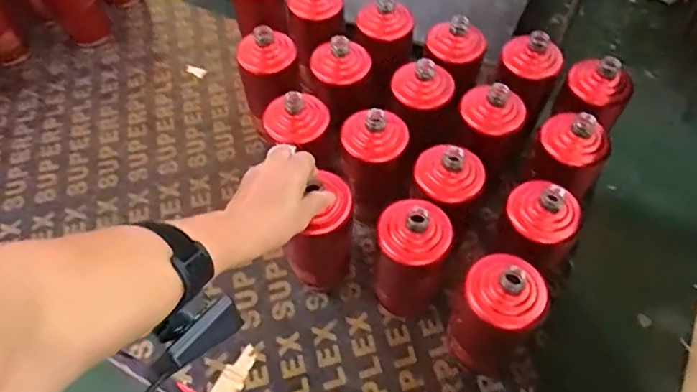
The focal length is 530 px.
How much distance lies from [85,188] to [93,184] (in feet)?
0.043

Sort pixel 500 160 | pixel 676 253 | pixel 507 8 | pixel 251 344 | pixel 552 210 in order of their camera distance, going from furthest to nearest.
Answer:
1. pixel 507 8
2. pixel 676 253
3. pixel 500 160
4. pixel 251 344
5. pixel 552 210

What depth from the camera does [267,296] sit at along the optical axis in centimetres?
68.8

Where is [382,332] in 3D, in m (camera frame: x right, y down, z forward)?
(0.043, 0.172, 0.663)

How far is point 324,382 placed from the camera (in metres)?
0.632

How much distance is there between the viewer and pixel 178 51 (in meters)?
0.890

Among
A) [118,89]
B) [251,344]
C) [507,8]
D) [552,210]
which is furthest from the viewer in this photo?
[507,8]

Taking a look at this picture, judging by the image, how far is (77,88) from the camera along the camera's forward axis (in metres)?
0.834

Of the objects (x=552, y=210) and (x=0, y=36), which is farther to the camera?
(x=0, y=36)

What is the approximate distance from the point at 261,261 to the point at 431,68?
13.20 inches

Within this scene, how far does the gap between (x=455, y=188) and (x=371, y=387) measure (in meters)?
0.257

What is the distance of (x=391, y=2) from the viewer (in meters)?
0.722

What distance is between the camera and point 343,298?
687mm

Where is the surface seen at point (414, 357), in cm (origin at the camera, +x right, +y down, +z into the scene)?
(8.2, 19.8, 64.7)

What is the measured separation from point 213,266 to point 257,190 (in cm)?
10.4

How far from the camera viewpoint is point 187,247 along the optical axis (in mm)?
379

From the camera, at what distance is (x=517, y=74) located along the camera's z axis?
715 mm

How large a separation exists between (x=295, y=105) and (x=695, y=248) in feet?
3.061

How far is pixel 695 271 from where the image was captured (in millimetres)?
1049

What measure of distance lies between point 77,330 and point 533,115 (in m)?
0.646

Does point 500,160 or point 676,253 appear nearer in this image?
point 500,160

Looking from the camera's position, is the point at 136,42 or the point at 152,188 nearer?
the point at 152,188

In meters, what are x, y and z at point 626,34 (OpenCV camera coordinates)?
(0.727, -0.423, 1.375)
